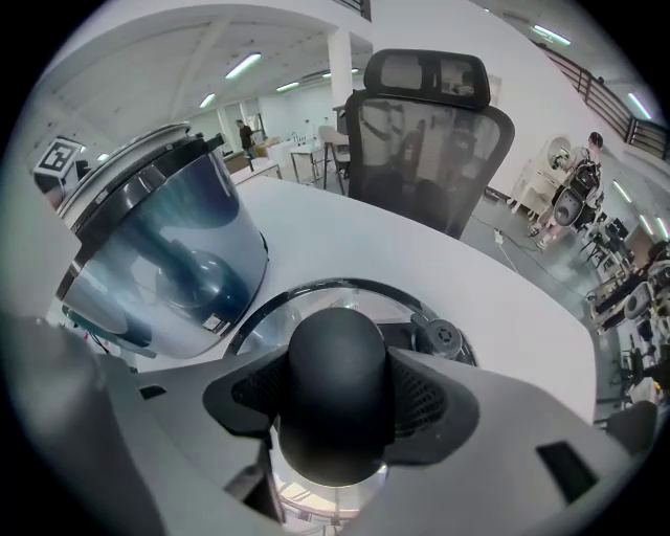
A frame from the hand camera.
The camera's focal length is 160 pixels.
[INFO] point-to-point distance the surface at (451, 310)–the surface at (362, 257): 0.139 m.
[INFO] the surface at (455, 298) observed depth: 0.175 m.
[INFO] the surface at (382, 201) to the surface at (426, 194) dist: 0.156 m.
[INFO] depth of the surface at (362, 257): 0.232 m.
